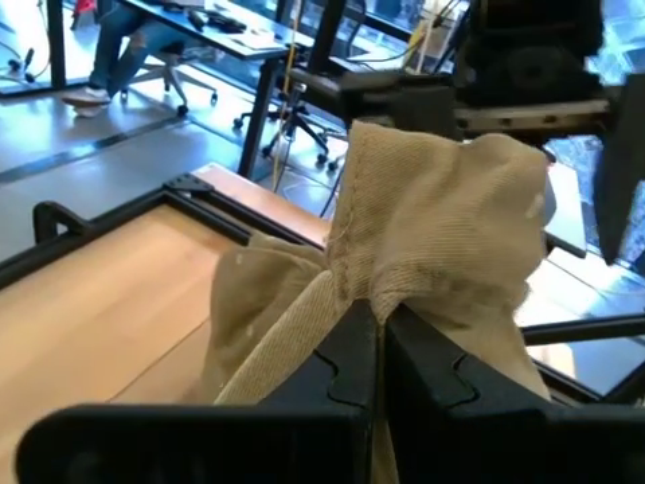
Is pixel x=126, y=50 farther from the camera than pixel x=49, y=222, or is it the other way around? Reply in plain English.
Comparing pixel x=126, y=50 with pixel x=49, y=222, the object at greater depth is pixel x=126, y=50.
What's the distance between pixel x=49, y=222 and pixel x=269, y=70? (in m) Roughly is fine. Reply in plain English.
The 3D distance between pixel x=49, y=222 and pixel x=269, y=70 comes to 1.7 meters.
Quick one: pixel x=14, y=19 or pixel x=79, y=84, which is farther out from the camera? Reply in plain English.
Of the pair pixel x=79, y=84 and pixel x=14, y=19, the one farther out is pixel x=14, y=19.
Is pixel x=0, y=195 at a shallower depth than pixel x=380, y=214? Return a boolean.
False
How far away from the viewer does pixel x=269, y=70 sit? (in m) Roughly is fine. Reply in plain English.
The depth of pixel x=269, y=70 is 2.1 meters.
